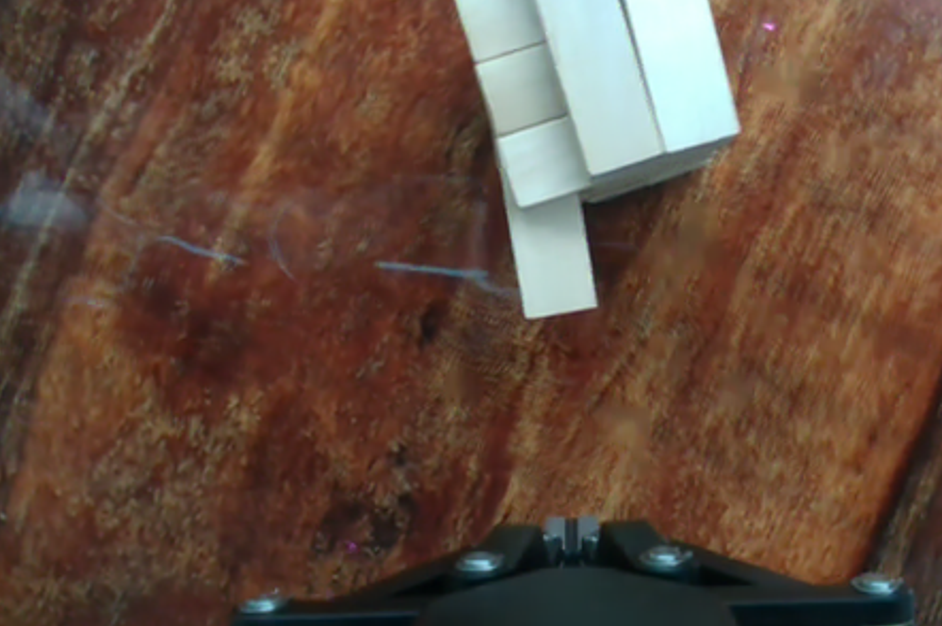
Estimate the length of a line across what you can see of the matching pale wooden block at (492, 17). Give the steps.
Real span ≈ 2.4 cm
Endpoints: (462, 27), (533, 4)
Span in pixels = √((533 − 462)² + (27 − 4)²) = 75 px
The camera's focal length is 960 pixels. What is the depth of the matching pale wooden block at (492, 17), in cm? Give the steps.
Depth = focal length × real span / span in pixels = 960 × 2.4 / 75 = 30.7 cm
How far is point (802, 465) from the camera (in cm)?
40.8
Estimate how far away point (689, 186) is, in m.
0.406
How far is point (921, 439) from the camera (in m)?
0.409
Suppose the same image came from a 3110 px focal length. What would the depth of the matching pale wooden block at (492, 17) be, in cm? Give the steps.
Depth = focal length × real span / span in pixels = 3110 × 2.4 / 75 = 99.5 cm
